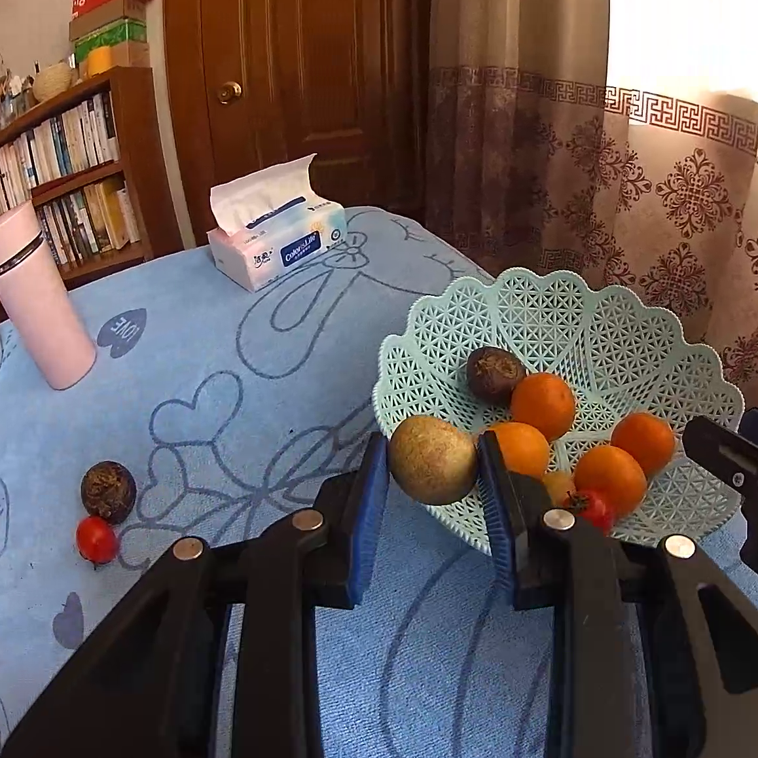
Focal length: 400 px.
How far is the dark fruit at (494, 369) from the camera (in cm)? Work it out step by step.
Real size ≈ 3.5 cm
Edge pixels: (478, 397), (506, 350)
Size in pixels = √((506 − 478)² + (397 − 350)²) = 55 px
Depth = focal length × real size / size in pixels = 400 × 3.5 / 55 = 25.5 cm
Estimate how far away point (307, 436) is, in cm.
23.2
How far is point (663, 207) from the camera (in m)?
0.52
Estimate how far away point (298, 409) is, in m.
0.25
